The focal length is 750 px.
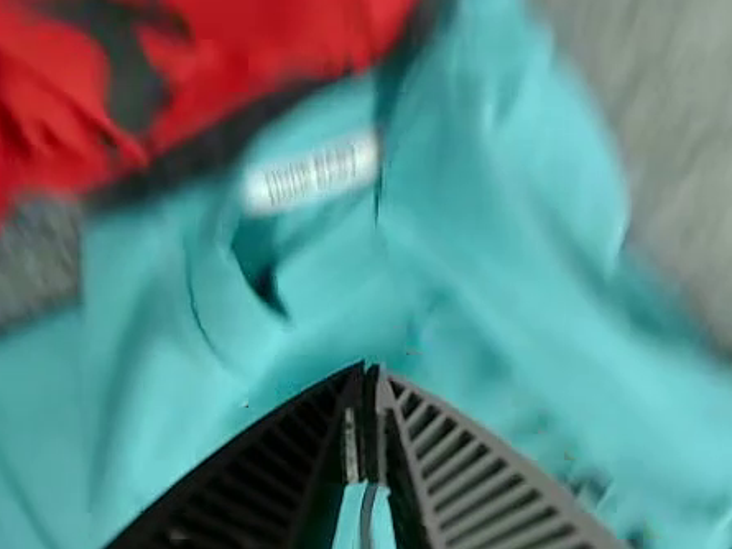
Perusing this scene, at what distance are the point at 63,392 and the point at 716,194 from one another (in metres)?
0.197

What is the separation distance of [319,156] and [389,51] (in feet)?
0.116

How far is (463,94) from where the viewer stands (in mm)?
209

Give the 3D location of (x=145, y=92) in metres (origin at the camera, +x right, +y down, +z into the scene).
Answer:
(-0.052, -0.043, 0.178)

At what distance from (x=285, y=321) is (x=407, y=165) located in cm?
5.8

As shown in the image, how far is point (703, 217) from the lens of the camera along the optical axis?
0.220 meters

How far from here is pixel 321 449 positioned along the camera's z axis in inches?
4.28

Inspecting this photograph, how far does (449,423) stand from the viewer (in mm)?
113

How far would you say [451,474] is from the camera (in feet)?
0.330

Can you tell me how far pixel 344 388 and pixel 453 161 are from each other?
0.105m

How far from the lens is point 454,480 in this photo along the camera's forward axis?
0.099 m

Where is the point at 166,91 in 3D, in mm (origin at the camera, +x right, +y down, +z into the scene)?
(-48, -44, 182)

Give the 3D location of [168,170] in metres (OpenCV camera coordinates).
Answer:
(-0.054, -0.029, 0.207)

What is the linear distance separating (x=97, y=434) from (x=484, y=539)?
156 mm

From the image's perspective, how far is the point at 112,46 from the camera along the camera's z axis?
171 millimetres

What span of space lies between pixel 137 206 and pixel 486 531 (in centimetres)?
15.0

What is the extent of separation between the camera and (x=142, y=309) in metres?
0.213

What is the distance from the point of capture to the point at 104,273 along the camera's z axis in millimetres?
209
